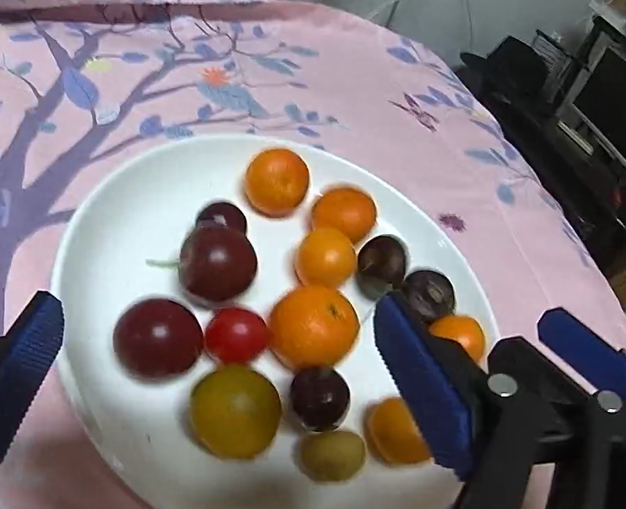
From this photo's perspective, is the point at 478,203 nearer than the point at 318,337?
No

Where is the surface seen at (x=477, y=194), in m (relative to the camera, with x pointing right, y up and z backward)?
(0.171, 0.054, -0.414)

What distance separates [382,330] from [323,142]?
0.28 m

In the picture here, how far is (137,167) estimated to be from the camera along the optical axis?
0.22m

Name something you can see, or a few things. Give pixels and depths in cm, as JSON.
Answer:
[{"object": "red tomato", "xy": [236, 336], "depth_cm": 18.5}, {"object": "yellow-green fruit", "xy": [236, 412], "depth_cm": 15.6}, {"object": "white plate", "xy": [113, 227], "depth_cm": 20.5}]

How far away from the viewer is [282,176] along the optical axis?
26.3 centimetres

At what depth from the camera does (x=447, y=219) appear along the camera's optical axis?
36.9cm

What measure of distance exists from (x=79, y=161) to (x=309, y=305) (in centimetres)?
17.9

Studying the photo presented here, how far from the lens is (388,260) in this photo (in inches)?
10.25

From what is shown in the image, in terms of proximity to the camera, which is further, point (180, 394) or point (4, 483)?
point (180, 394)

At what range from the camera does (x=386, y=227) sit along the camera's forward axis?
0.31m

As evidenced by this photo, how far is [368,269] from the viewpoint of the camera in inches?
10.38

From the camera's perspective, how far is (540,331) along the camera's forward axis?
0.600ft

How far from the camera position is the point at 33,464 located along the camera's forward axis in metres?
0.14

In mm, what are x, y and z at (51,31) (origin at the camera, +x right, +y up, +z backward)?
(-242, 208, -307)

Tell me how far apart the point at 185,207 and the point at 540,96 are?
128.0cm

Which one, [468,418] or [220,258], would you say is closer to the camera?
[468,418]

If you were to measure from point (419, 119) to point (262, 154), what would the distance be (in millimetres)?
296
